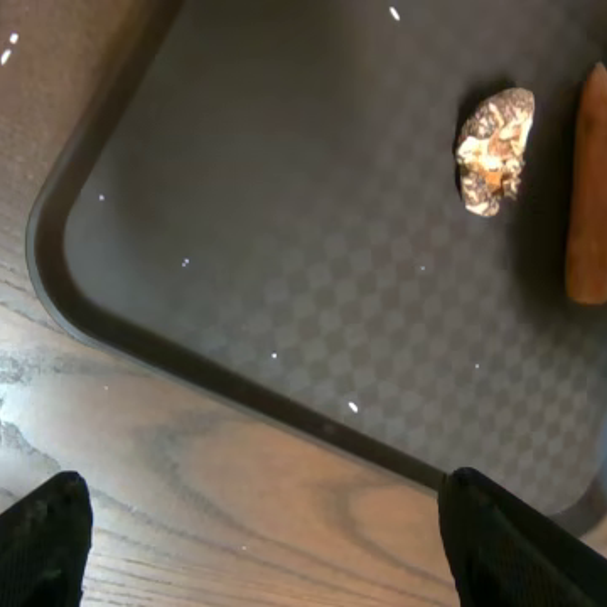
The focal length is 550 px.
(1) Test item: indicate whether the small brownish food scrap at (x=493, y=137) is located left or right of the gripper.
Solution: Right.
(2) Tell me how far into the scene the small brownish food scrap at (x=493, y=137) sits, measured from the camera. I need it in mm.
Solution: 280 millimetres.
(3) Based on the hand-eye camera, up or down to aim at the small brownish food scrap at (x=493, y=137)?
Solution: Up.
